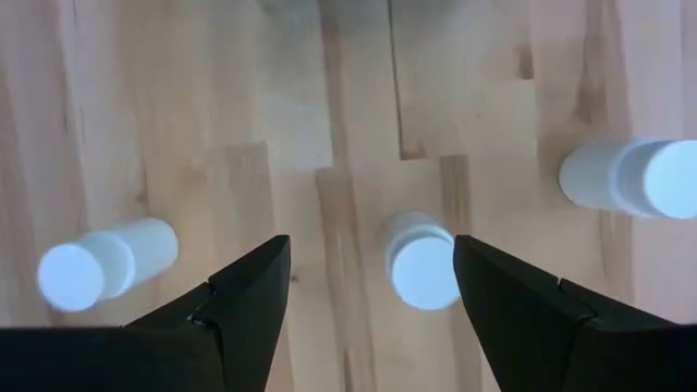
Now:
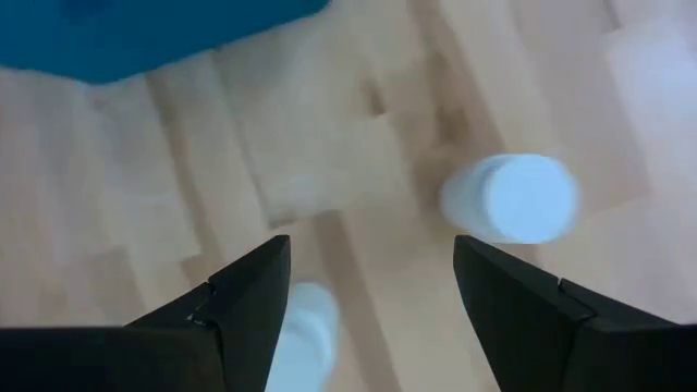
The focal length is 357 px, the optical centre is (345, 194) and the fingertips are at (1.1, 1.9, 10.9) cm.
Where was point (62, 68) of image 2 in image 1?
out of view
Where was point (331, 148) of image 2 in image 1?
[473, 99]
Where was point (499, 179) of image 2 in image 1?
[654, 165]
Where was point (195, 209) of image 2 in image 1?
[337, 126]
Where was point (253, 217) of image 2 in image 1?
[389, 144]
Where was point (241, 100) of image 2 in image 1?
[402, 36]
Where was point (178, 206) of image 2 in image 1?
[322, 119]
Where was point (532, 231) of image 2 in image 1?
[681, 209]
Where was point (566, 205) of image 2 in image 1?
out of view
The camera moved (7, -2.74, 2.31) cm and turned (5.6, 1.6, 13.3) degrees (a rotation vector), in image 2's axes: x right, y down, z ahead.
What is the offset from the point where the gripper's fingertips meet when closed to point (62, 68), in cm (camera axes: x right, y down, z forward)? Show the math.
Match in image 1: out of view, so can't triangulate
Depth by eye ≈ 17.3 cm
Right of the camera ≈ -13.9 cm
Down from the camera ≈ -6.2 cm
From the fingertips = (right, down, depth) - fingertips = (-13.9, -6.2, 17.3) - (1.1, 1.9, 10.9) = (-15.0, -8.1, 6.4) cm
Between the fingers? no
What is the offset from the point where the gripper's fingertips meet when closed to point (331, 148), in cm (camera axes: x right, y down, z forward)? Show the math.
Match in image 1: (473, 99)
Lens distortion: small
Without the rotation = (473, 99) rotated by (-5.6, -1.6, -13.3) degrees = (439, 111)
Parallax in x = 439 - 331 = 108 px
Pixels from centre = 439 - 345 = 94 px
Depth = (focal length · move right - pixels from centre · move ahead) / parallax = (357 · 7 - 94 · 2.31) / 108 = (2499 - 217.14) / 108 = 2281.86 / 108 = 21.1 cm
Right of the camera = (x - centre x) · depth / focal length = (331 - 345) · 21.1 / 357 = -0.8 cm
Down from the camera = (y - centre y) · depth / focal length = (148 - 194) · 21.1 / 357 = -2.7 cm
From the fingertips = (right, down, depth) - fingertips = (-0.8, -2.7, 21.1) - (1.1, 1.9, 10.9) = (-1.9, -4.6, 10.2) cm
Between the fingers? no
